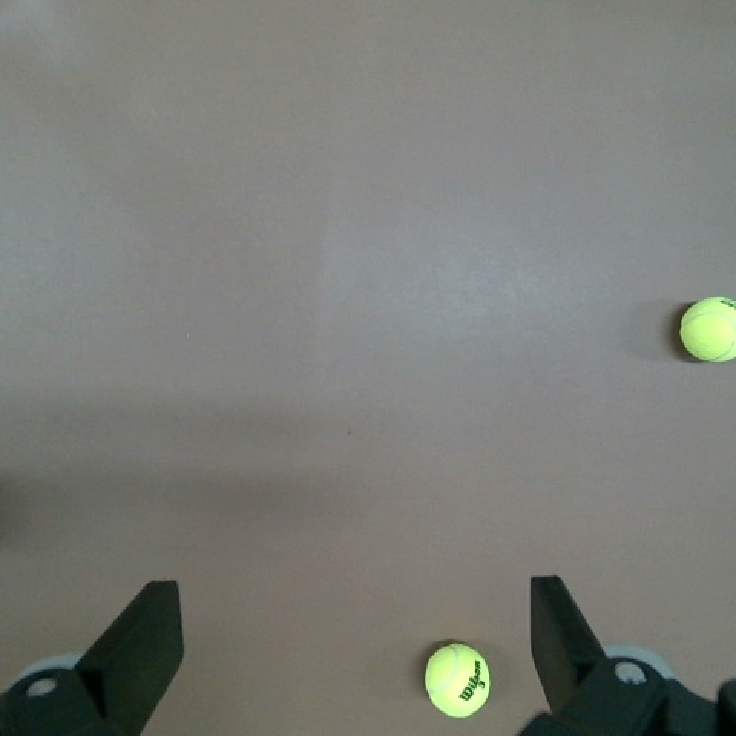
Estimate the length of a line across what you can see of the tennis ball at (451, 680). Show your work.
Real size ≈ 6.6 cm
Endpoints: (425, 680), (489, 680)
Apparent size = 489 − 425 = 64 px
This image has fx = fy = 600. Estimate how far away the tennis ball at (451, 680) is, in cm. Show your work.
Depth = focal length × real size / apparent size = 600 × 6.6 / 64 = 61.9 cm
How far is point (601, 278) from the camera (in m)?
0.631
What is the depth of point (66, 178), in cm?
60.6
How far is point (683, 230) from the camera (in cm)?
63.0
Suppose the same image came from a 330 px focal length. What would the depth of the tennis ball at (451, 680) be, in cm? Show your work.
Depth = focal length × real size / apparent size = 330 × 6.6 / 64 = 34.0 cm
